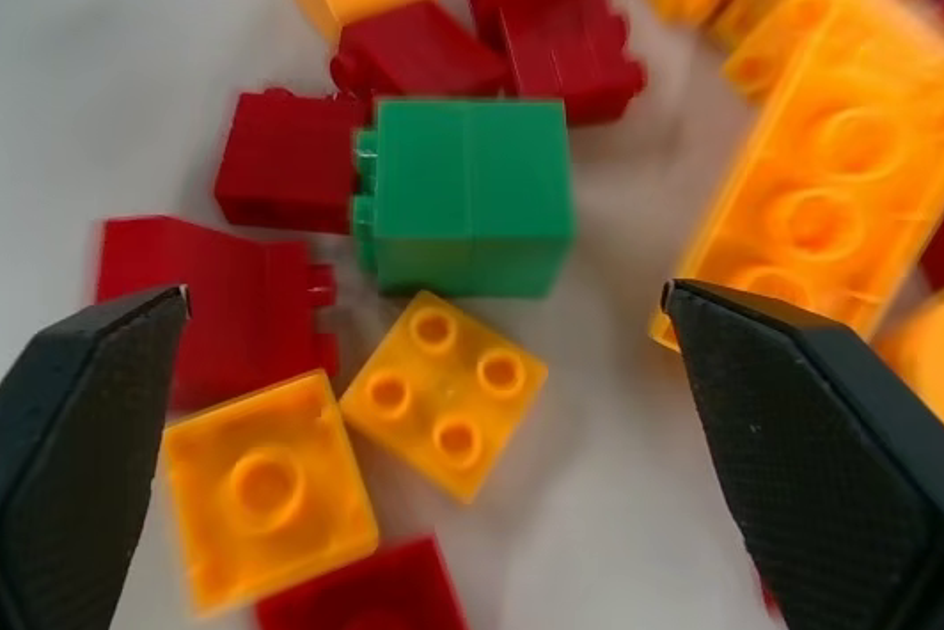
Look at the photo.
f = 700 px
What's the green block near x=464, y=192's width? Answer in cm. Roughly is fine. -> roughly 4 cm
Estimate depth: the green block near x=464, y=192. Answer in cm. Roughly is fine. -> roughly 12 cm
